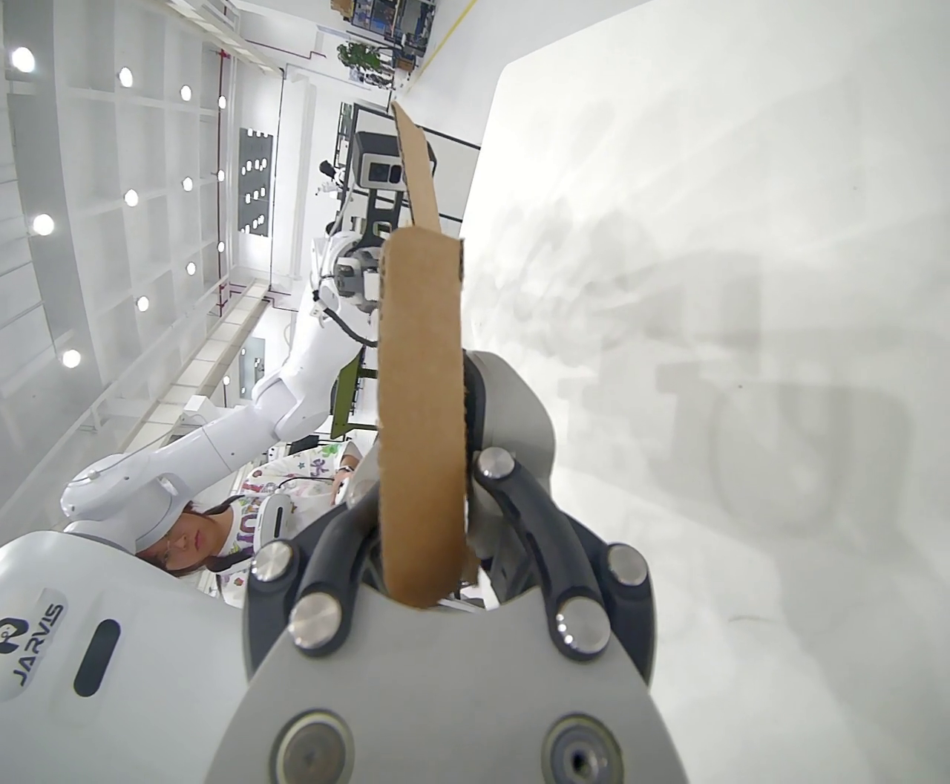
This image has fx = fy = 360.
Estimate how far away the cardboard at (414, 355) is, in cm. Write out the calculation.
Real size ≈ 1.9 cm
Edges: (378, 356), (462, 354)
Size in the image = √((462 - 378)² + (356 - 354)²) = 84 px
Distance from the camera = focal length × real size / size in the image = 360 × 1.9 / 84 = 8.1 cm
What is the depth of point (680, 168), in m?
0.214
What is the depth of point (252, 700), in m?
0.047
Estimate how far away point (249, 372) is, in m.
5.789
